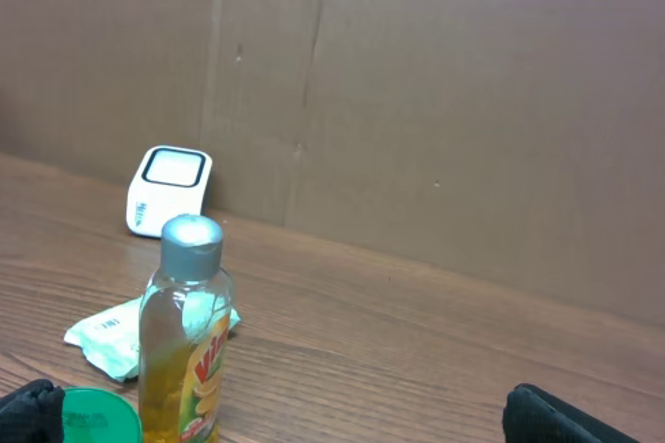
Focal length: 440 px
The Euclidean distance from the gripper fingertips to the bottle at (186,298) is 14.0 centimetres.
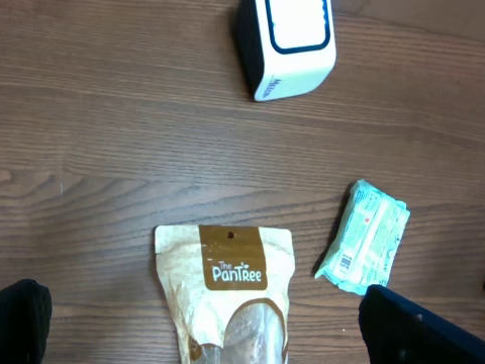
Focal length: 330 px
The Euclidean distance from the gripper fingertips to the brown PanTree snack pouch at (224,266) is 22.5 centimetres.
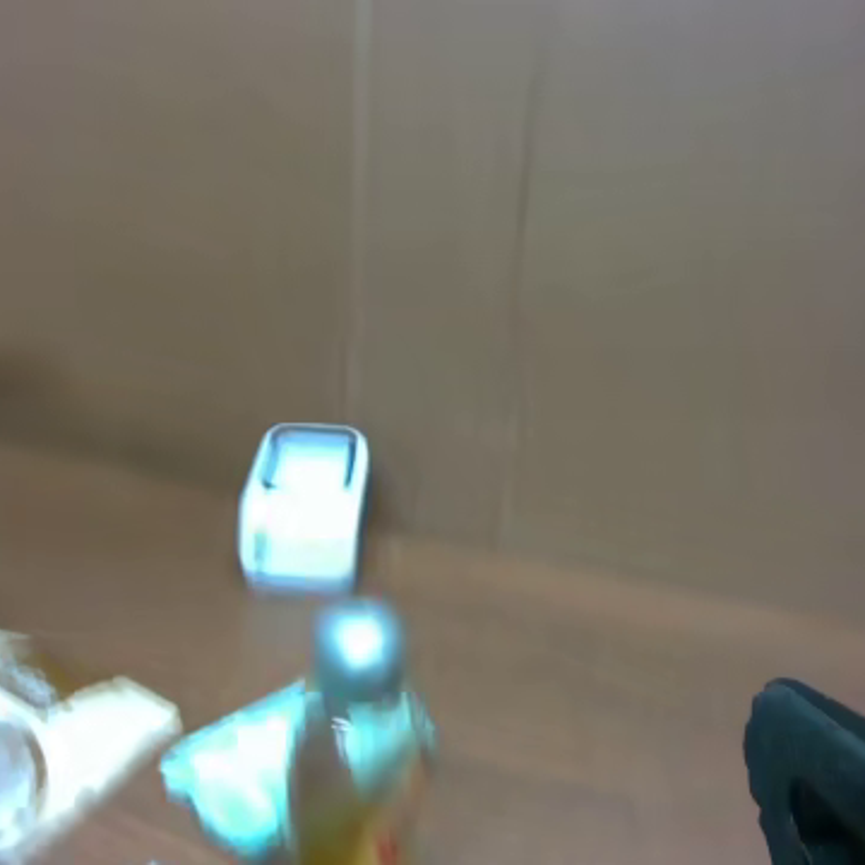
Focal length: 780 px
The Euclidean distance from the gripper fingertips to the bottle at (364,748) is 17.7 centimetres.
